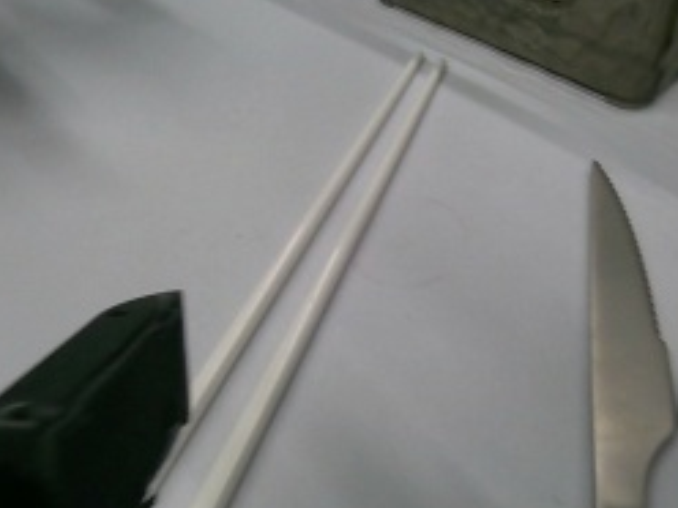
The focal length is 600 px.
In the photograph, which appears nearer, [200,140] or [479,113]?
[479,113]

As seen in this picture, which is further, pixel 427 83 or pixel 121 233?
pixel 427 83

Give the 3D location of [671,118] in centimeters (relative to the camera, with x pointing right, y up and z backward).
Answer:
(12.3, 5.0, -21.5)

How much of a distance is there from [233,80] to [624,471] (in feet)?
0.749

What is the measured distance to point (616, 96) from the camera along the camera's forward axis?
222 millimetres

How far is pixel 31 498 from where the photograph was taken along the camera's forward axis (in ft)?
0.193

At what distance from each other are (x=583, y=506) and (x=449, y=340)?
0.057m

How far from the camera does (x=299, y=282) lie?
0.199 metres

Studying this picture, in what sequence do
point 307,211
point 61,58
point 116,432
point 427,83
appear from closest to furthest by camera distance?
1. point 116,432
2. point 307,211
3. point 427,83
4. point 61,58

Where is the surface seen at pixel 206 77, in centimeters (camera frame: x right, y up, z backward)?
(-6.2, 8.3, -28.7)

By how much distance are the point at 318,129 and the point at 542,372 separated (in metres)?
0.137

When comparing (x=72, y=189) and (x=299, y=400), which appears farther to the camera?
(x=72, y=189)

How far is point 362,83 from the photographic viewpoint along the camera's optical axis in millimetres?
262

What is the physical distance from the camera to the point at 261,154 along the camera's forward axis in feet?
0.802

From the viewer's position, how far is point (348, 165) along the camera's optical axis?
0.756 feet

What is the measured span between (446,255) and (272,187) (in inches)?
2.98

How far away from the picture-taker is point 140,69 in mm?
302

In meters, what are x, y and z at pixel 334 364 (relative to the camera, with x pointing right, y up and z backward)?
(-0.001, -0.033, -0.177)

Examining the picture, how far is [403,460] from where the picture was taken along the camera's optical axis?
15.4 cm

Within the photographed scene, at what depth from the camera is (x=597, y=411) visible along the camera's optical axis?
15.2 centimetres

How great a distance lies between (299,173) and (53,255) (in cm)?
9.7

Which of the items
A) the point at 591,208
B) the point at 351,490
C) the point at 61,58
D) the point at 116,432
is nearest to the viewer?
the point at 116,432

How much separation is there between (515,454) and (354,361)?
53mm
